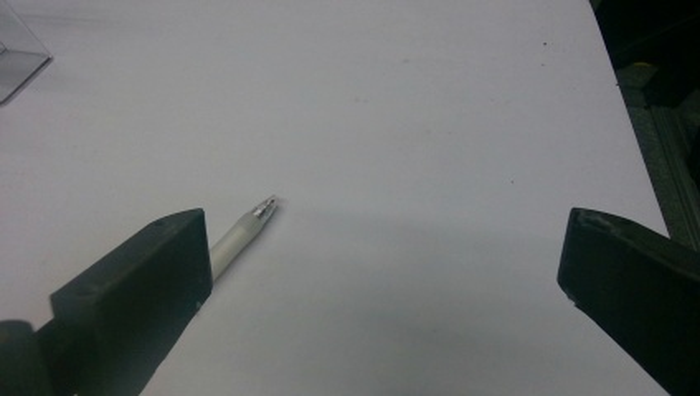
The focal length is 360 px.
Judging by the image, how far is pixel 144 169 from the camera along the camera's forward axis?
0.684ft

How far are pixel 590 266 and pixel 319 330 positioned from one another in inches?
4.30

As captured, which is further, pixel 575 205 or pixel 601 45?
pixel 601 45

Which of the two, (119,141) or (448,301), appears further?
(119,141)

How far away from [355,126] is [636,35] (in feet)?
3.889

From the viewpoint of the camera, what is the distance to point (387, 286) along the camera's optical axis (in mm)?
165

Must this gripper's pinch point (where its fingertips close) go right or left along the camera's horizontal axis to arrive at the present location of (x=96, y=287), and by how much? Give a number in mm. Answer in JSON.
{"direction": "left", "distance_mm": 50}

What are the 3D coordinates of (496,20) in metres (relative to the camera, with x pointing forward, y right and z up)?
(0.272, 0.112, 0.135)

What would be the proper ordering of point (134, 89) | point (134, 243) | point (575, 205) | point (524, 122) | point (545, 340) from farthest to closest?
point (134, 89) > point (524, 122) > point (575, 205) > point (545, 340) > point (134, 243)

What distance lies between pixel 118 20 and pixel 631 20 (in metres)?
1.240

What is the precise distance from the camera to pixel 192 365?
149 mm

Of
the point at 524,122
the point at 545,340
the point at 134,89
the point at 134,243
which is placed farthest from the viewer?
the point at 134,89

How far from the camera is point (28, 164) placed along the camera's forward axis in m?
0.215

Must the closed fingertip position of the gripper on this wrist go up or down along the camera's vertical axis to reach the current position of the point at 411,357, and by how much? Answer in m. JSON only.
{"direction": "down", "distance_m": 0.060}

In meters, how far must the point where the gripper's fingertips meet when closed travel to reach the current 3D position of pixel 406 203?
0.079

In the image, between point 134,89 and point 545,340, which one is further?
point 134,89

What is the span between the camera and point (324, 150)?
21.0 cm

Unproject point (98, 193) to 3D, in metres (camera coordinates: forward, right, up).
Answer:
(0.200, -0.141, 0.002)

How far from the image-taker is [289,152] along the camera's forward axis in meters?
0.210

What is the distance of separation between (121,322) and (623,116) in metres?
0.267

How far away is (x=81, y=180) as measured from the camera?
0.206 meters

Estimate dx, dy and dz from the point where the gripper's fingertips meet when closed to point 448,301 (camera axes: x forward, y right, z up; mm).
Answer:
(48, 35, -40)

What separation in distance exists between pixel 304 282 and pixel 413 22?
218 millimetres

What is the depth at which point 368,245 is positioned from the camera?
176mm

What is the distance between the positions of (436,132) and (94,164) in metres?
0.204

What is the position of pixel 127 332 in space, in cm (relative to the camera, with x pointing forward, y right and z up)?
(6.2, -3.8, -2.4)

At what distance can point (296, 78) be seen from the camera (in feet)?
0.807
